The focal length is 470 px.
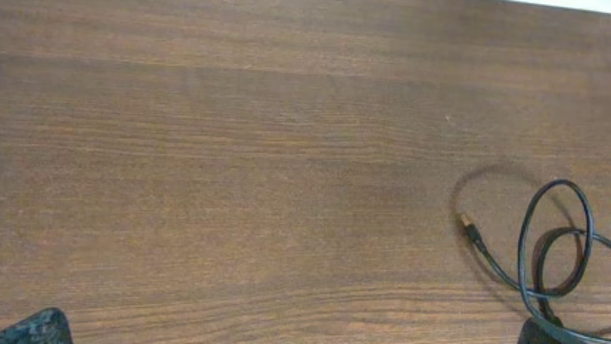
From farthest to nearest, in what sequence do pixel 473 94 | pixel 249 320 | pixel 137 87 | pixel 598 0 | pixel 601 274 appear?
pixel 598 0 → pixel 473 94 → pixel 601 274 → pixel 137 87 → pixel 249 320

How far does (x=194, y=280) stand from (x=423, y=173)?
0.850 ft

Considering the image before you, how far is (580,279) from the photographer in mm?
485

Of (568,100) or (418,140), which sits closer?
(418,140)

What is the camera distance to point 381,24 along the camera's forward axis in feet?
1.87

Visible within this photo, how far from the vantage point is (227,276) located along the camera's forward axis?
40.7cm

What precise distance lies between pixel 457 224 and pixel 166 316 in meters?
0.30

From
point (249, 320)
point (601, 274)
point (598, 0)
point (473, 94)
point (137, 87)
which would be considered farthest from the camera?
point (598, 0)

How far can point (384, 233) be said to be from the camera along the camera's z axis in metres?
0.46

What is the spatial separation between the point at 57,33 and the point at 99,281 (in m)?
0.26

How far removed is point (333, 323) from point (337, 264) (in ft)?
0.17

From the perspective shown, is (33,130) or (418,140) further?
(418,140)

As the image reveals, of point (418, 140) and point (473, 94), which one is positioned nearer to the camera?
point (418, 140)

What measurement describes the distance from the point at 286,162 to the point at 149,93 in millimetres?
153

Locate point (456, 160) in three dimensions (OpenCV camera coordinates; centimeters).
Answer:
(16.6, -1.3, 51.3)

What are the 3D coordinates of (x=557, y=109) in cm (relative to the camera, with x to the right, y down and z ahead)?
(31.7, -7.9, 58.1)

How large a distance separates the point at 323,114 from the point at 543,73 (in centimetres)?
31.4

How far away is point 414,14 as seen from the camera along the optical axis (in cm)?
59.1

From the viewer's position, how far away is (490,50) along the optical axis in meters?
0.60

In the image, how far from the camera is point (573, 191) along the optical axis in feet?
1.75

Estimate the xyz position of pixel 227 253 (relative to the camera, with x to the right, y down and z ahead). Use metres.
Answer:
(-0.070, 0.073, 0.416)

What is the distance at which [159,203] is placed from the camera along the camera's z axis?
420 mm

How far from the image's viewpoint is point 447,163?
50.9 cm
